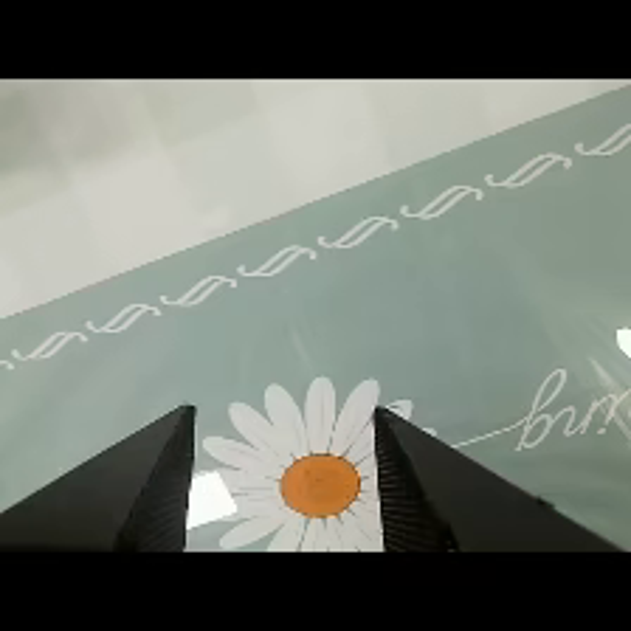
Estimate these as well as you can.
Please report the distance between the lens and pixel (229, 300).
11 inches

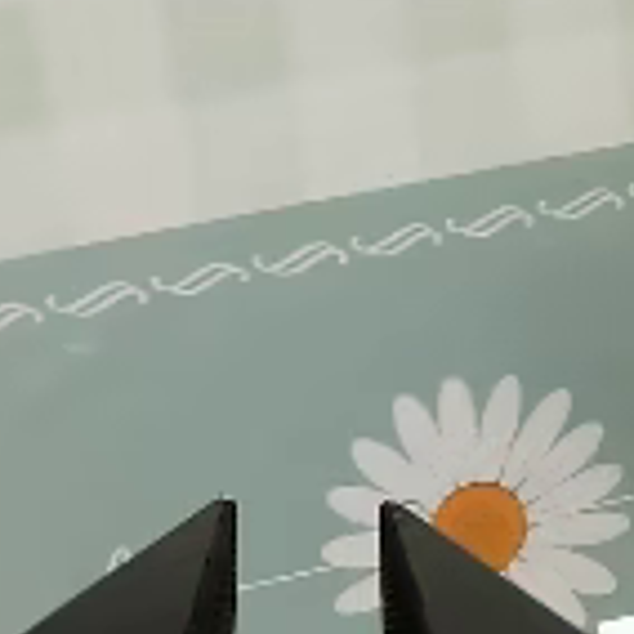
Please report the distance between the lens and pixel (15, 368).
14 inches

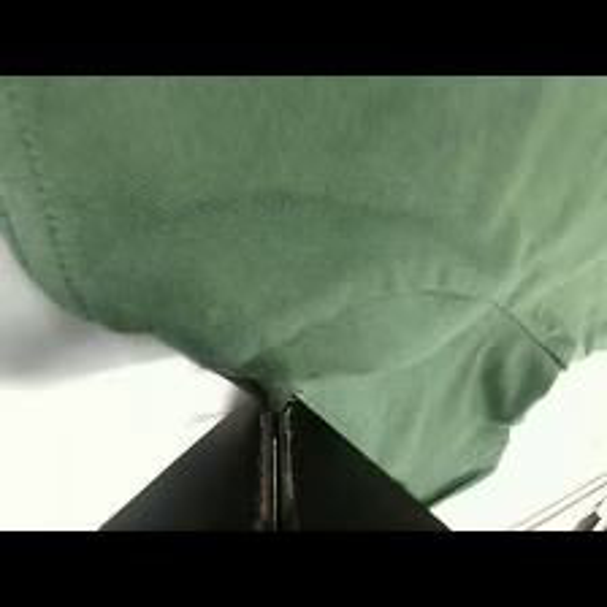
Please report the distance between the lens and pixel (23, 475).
6 inches

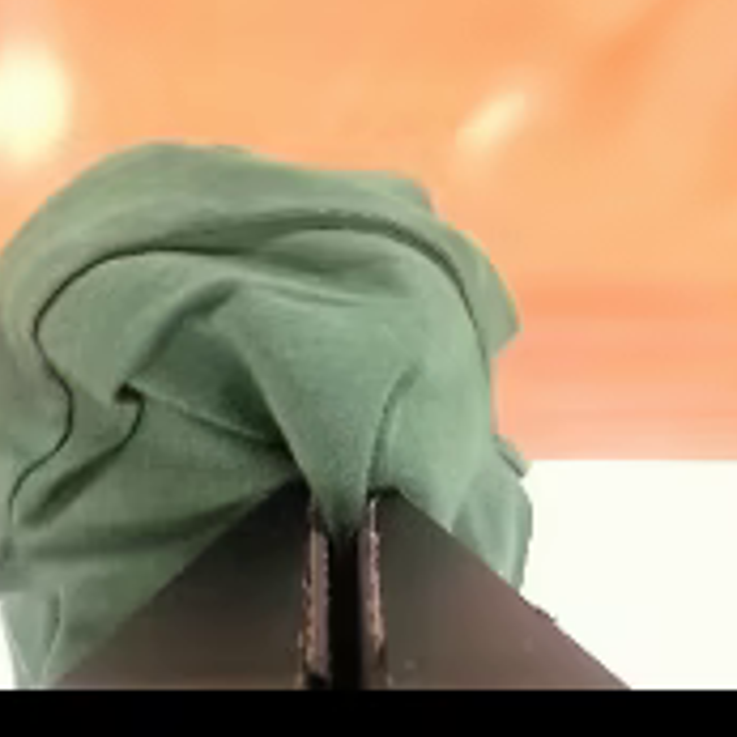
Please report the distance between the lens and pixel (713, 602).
25 inches

